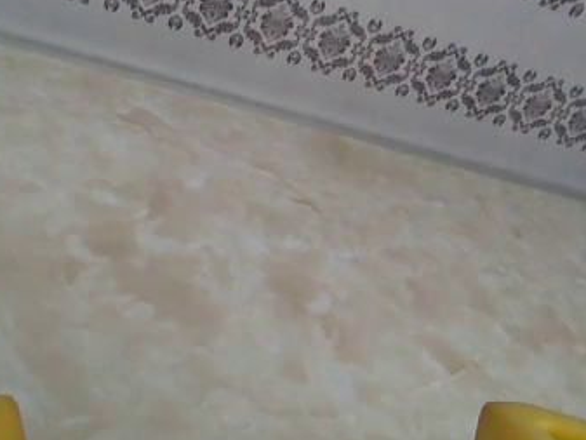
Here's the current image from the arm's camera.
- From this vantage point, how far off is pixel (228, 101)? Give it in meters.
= 0.665
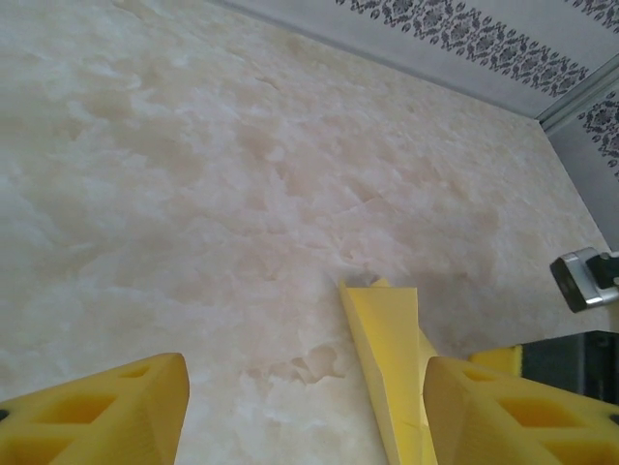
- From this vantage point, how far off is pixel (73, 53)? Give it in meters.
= 0.331
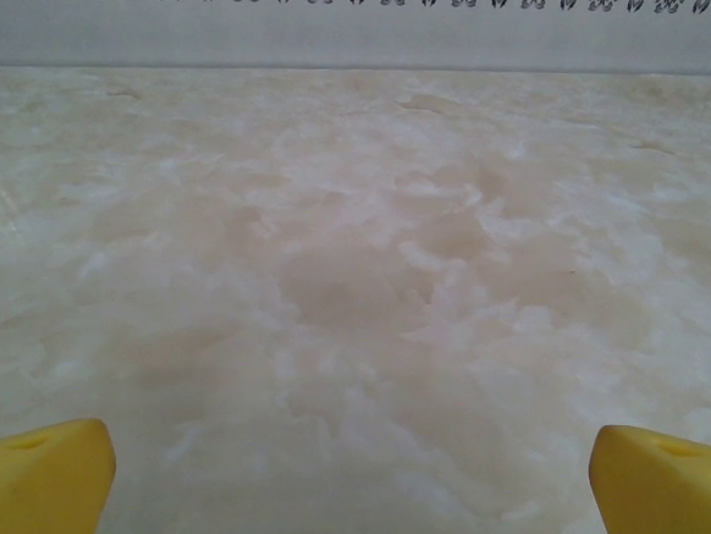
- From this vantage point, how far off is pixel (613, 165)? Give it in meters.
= 0.308
